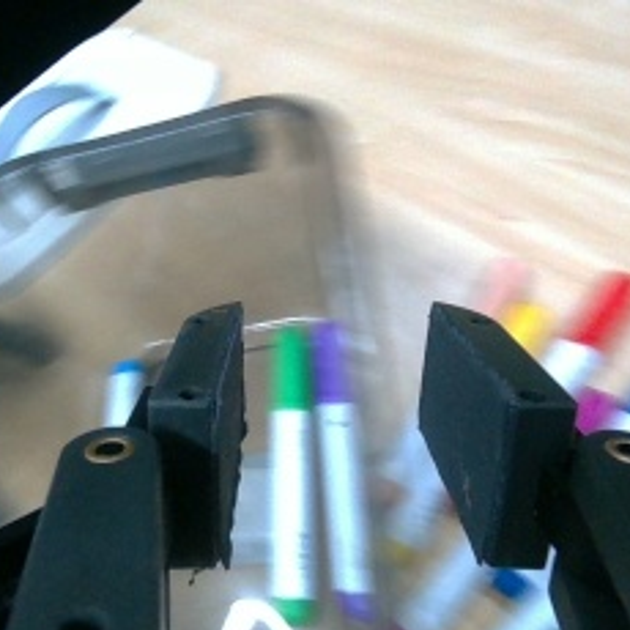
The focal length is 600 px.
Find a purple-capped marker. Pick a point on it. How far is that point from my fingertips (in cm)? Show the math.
Where the fingertips would meet: at (322, 363), depth ≈ 11.2 cm
Purple-capped marker: at (335, 409), depth ≈ 26.9 cm
Forward = object depth − fingertip depth = 26.9 − 11.2 = 15.7 cm
Right of the fingertips ≈ 1.8 cm
Down from the fingertips ≈ 3.0 cm
Straight-line distance = √(forward² + right² + down²) = √(15.7² + 1.8² + 3.0²) = 16.1 cm
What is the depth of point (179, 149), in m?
0.238
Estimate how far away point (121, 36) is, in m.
0.513
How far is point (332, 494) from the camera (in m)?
0.253
